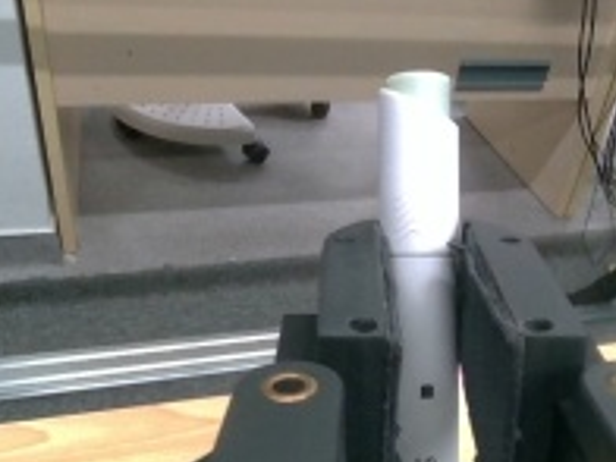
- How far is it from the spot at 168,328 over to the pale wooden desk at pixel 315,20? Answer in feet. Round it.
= 2
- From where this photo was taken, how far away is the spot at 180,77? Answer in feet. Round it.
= 4
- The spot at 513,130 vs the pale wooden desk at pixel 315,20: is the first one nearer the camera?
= No.
